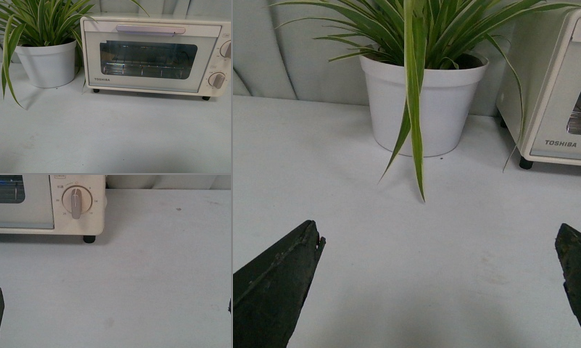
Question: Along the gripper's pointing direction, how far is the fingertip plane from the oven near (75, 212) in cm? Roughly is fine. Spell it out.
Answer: Twenty-one centimetres.

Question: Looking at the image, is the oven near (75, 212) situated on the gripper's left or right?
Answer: Left.

